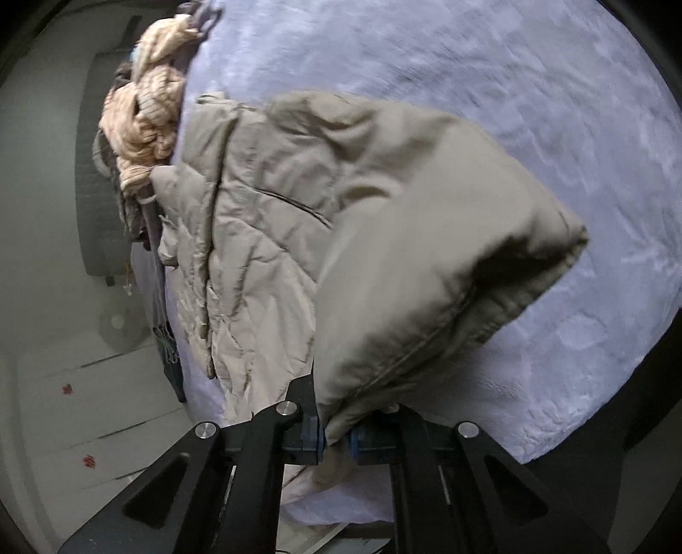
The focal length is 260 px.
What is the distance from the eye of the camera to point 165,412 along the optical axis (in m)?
1.594

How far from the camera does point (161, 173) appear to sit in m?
0.392

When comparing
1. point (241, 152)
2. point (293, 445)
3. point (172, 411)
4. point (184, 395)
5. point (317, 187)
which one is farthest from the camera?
point (172, 411)

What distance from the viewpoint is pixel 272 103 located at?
0.567 feet

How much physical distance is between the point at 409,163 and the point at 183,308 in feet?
1.723

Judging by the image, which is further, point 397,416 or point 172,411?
point 172,411

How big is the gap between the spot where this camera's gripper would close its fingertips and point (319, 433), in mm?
58

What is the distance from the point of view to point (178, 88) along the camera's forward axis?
0.419 meters

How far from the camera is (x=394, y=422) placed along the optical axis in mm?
71

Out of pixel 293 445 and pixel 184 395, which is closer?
pixel 293 445

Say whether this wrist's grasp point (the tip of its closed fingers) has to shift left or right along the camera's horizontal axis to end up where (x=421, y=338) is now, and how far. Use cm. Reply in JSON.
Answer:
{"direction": "right", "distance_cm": 2.0}

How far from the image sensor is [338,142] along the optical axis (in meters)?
0.137

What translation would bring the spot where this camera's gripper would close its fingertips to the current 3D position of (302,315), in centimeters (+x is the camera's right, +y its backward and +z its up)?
(-2.4, -5.4, 1.6)

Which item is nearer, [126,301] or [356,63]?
[356,63]

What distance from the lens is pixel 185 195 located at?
31.9 cm

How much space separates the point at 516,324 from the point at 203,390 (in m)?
0.743

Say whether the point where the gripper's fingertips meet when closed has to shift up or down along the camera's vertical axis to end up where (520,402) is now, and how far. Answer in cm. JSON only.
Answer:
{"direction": "down", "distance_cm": 2.8}

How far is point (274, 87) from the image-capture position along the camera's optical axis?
0.695 feet

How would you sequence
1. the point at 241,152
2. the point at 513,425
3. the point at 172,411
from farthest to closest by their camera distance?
the point at 172,411 → the point at 241,152 → the point at 513,425

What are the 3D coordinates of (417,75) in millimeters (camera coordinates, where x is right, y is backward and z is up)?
(50, -114, 127)

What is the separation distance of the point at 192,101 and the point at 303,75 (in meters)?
0.391

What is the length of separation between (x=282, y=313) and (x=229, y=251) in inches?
4.39

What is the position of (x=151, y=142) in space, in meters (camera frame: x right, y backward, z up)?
(-0.506, -0.517, 0.398)

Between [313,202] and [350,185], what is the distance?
4.6 centimetres

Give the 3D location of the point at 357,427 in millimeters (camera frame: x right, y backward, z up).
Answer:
(7, -76, -45)

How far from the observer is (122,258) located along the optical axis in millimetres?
1460

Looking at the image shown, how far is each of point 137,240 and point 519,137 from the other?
953 millimetres
